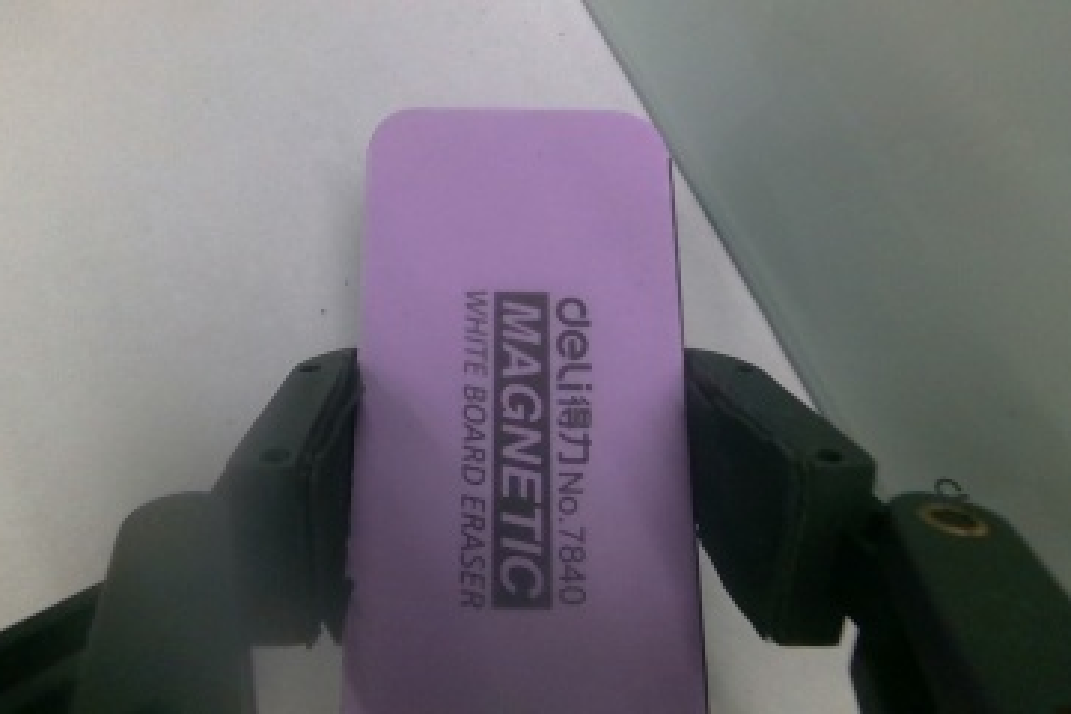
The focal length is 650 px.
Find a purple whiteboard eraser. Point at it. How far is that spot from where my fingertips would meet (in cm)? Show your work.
Where the fingertips would meet: pixel (511, 394), depth ≈ 11.2 cm
Purple whiteboard eraser: pixel (525, 611), depth ≈ 7.6 cm
Ahead = object depth − fingertip depth = 7.6 − 11.2 = -3.6 cm
Right of the fingertips ≈ -0.1 cm
Down from the fingertips ≈ 2.4 cm
Total distance = √(ahead² + right² + down²) = √((-3.6)² + (-0.1)² + 2.4²) = 4.3 cm
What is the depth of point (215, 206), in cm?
13.4
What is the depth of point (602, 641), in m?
0.076
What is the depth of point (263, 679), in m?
0.107
